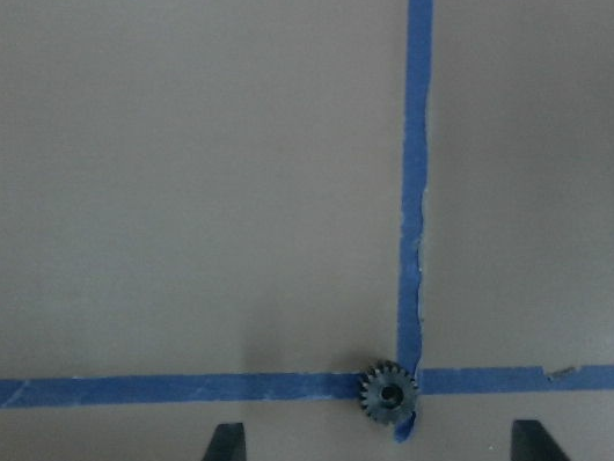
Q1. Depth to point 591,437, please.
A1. I'd estimate 20.6 centimetres.

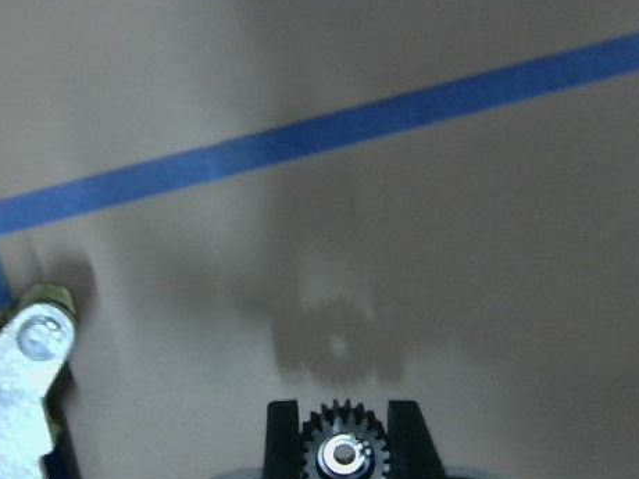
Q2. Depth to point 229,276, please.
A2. I'd estimate 17.2 centimetres.

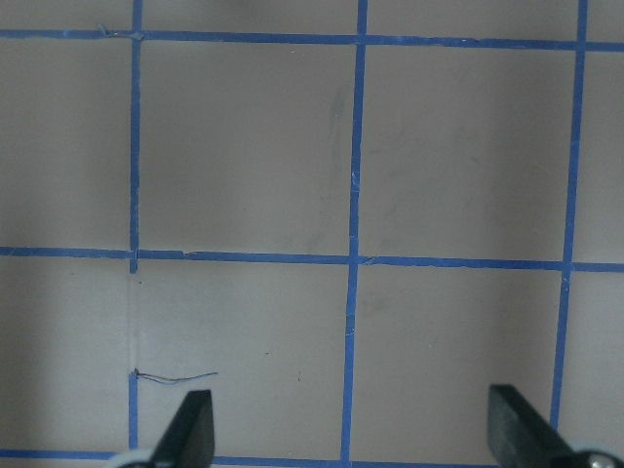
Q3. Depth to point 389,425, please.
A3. I'd estimate 52.1 centimetres.

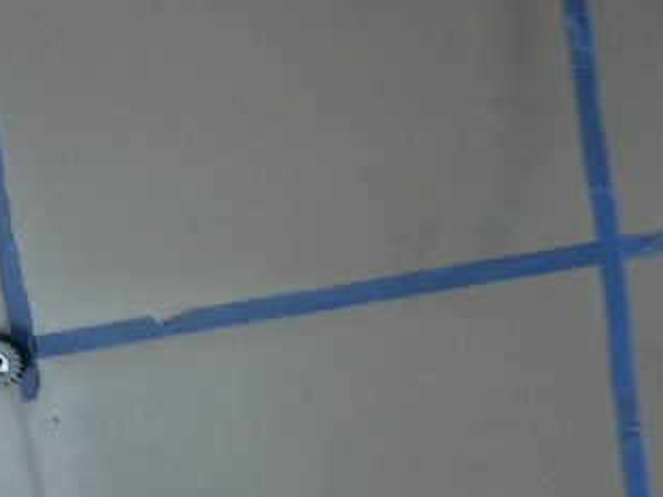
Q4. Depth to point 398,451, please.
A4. I'd estimate 42.4 centimetres.

